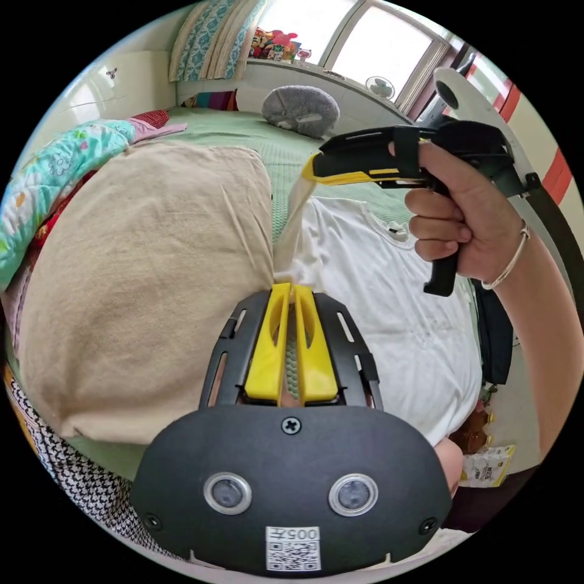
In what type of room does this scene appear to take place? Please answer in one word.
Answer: Bedroom
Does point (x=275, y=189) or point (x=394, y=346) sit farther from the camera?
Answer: Point (x=275, y=189)
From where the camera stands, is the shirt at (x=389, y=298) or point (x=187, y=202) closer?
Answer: Point (x=187, y=202)
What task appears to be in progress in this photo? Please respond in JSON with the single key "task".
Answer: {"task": "handling or folding garments with hand-held grippers"}
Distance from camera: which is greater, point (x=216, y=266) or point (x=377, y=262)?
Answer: Point (x=377, y=262)
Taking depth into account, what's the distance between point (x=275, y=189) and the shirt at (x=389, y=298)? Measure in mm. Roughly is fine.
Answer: 314 mm
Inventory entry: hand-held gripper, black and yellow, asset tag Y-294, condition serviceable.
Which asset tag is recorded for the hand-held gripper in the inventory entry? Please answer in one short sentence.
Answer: The recorded asset tag is Y-294.
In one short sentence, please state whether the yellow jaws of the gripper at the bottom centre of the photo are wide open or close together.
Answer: The yellow jaws are close together.
